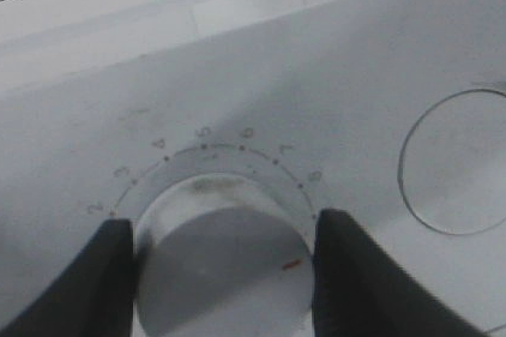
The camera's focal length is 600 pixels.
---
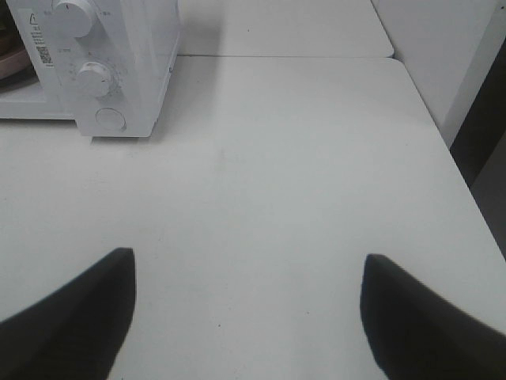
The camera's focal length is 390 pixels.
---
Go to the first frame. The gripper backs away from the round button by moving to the left.
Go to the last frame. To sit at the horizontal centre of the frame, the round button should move right.
